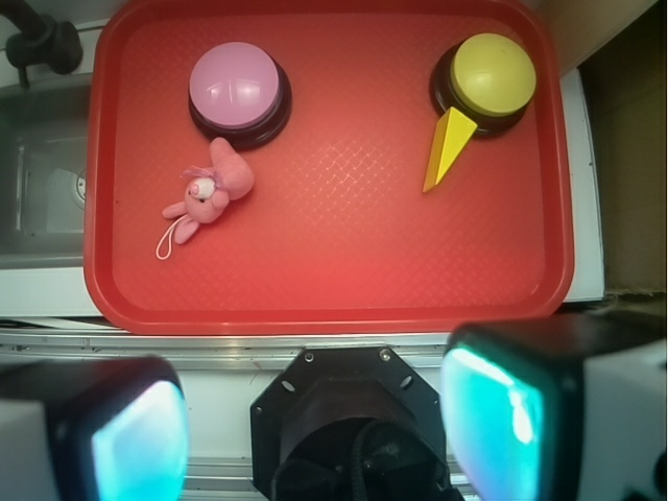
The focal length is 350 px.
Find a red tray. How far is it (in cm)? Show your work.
Location: (344, 262)
Endpoints: (88, 167), (567, 167)
Span in the image = 567 − 88 = 479 px
Real span ≈ 41.9 cm
Depth = focal length × real span ÷ span in the image = 350 × 41.9 ÷ 479 = 30.6 cm
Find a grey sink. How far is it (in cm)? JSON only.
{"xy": [42, 188], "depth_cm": 29.8}
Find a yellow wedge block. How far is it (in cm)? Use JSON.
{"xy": [449, 149], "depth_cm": 27.2}
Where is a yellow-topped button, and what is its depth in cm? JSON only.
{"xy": [490, 76], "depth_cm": 26.7}
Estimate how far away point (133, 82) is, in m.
0.30
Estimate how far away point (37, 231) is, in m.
0.29
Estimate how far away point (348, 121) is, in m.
0.30
